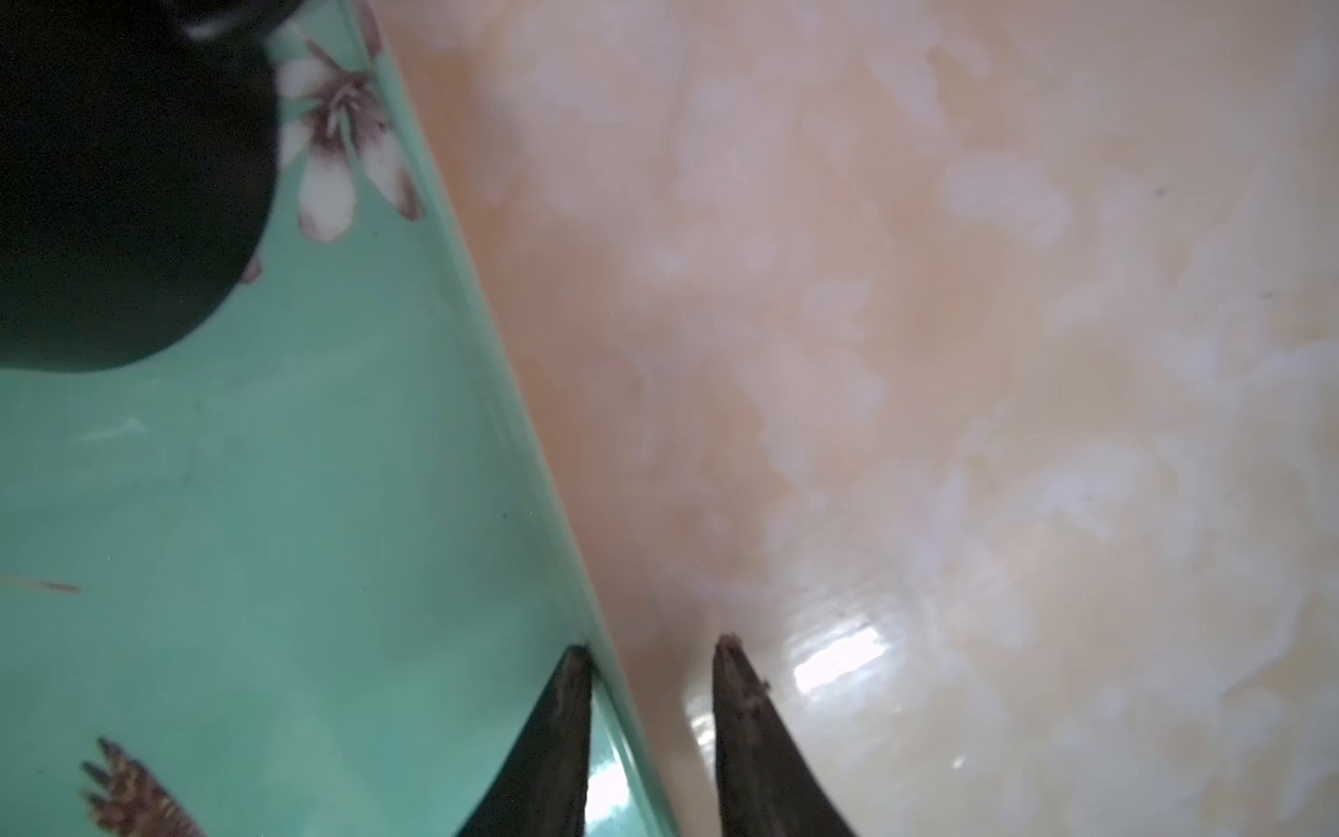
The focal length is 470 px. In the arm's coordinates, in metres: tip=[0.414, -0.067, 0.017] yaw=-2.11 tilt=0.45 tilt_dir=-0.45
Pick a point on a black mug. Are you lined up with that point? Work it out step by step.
Black mug: pixel (107, 181)
Where the gripper would land: (656, 658)
Error right in the picture: about -0.089 m
Error up in the picture: about 0.083 m
Picture right, in the arm's axes = (cos(yaw), sin(yaw)) = (cos(-2.11), sin(-2.11)) = (-0.513, -0.858)
Picture up, in the arm's axes = (-sin(yaw), cos(yaw)) = (0.858, -0.513)
Move = error right * picture right + error up * picture up = -0.089 * (-0.513, -0.858) + 0.083 * (0.858, -0.513) = (0.117, 0.034) m
Goal = tip + move = (0.414, -0.067) + (0.117, 0.034) = (0.531, -0.033) m
Length of the move = sqrt(0.117^2 + 0.034^2) = 0.122 m
Lined up (within 0.02 m)? 0.122 >= 0.02, so no
